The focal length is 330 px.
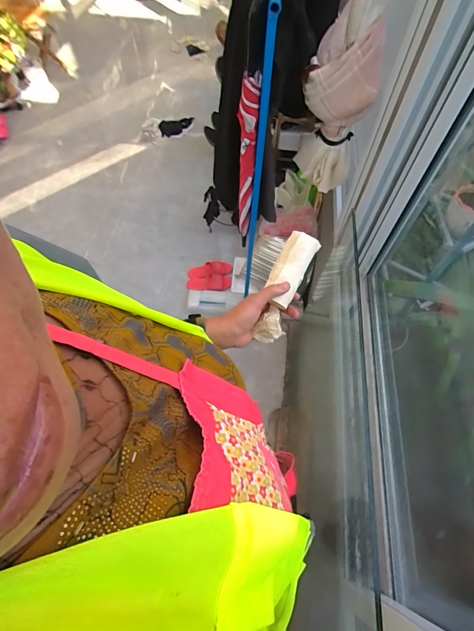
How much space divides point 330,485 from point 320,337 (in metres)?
0.675

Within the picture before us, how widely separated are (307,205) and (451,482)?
1372 millimetres

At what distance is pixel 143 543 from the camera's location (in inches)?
6.79

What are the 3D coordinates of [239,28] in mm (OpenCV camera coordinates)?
(8, -961, 1105)

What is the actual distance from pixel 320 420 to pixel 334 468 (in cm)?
20.4

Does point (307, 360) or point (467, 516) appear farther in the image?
point (307, 360)

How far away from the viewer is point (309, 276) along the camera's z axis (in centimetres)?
170.8

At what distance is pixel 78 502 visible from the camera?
0.164 meters

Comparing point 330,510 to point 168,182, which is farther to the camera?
point 168,182

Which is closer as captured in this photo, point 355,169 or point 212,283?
point 355,169

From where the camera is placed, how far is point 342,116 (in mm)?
873

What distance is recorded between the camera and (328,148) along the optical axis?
0.979 meters

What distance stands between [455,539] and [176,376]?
1.574 m

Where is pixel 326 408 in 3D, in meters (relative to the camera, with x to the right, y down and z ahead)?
(0.416, 0.432, 1.535)

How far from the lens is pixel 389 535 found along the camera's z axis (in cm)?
73.4

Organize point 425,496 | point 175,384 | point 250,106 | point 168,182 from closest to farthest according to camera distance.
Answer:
point 175,384, point 250,106, point 425,496, point 168,182

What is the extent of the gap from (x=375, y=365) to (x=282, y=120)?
147.0 cm

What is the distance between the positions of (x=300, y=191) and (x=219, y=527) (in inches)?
71.34

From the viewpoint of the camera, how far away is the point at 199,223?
2.132 m

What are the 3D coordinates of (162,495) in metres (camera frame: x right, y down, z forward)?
(-0.047, 0.114, 0.208)

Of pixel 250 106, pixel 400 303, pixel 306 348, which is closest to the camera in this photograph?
pixel 250 106

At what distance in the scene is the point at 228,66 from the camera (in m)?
1.285

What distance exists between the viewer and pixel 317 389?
158.0 cm
